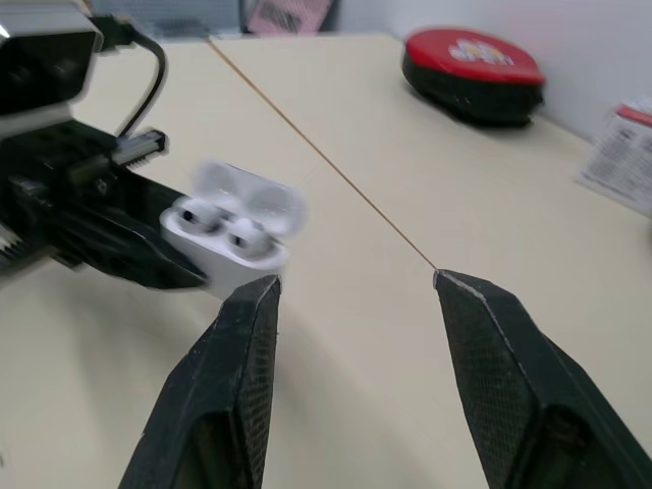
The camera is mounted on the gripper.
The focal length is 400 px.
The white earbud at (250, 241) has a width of 0.7 inches.
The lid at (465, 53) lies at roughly 21.9 inches from the camera.
